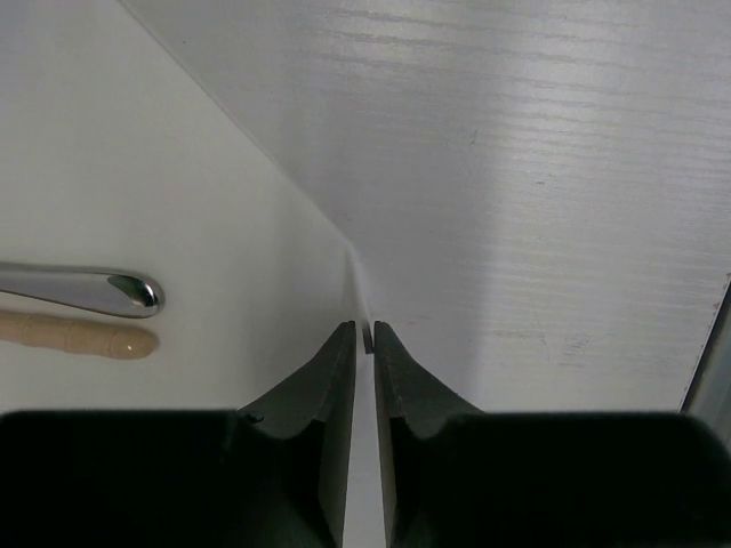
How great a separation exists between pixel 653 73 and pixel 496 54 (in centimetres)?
5.1

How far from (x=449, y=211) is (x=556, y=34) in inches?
2.51

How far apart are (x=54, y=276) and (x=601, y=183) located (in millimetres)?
198

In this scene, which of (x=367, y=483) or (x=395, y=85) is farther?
(x=367, y=483)

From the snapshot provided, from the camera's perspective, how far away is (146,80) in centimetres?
13.9

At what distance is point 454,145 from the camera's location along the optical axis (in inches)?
5.87

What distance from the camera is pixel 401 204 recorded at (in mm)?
157

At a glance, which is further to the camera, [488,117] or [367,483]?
[367,483]

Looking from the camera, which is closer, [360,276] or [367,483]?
[360,276]

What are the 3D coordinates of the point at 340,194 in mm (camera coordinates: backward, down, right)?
(-157, -35, -7)

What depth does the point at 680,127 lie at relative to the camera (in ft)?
0.471

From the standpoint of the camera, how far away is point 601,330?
0.559ft

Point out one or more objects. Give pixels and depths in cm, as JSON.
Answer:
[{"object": "white table", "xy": [548, 171], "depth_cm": 15.1}]

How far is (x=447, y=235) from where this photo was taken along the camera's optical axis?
160mm

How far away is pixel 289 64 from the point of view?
143mm

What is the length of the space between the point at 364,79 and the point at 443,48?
0.087ft

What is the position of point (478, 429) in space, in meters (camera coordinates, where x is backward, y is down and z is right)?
(-0.033, 0.010, 0.009)

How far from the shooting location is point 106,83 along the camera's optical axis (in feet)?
0.457
